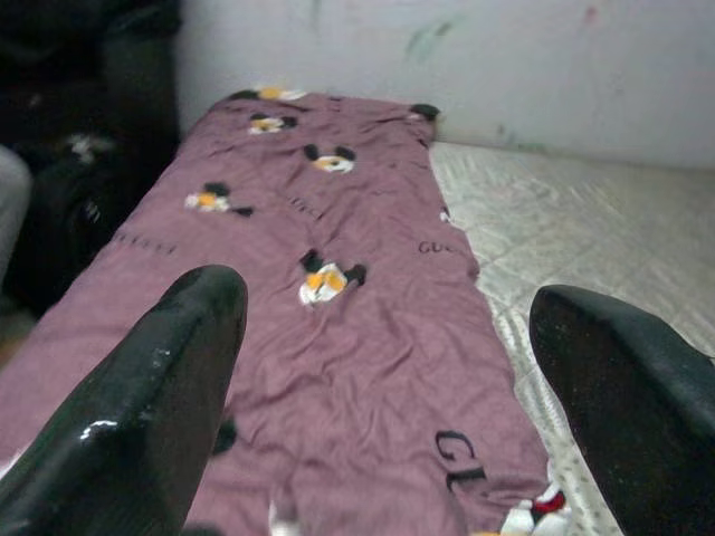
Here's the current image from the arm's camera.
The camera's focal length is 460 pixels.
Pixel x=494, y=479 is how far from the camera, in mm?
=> About 428mm from the camera.
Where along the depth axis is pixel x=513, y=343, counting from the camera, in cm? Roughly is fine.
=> The depth is 64cm.
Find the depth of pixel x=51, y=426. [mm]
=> 57mm from the camera.
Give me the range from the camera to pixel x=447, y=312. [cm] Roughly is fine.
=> Approximately 63cm.
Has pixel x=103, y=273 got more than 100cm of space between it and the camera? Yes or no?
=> no
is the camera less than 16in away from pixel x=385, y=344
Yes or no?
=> no
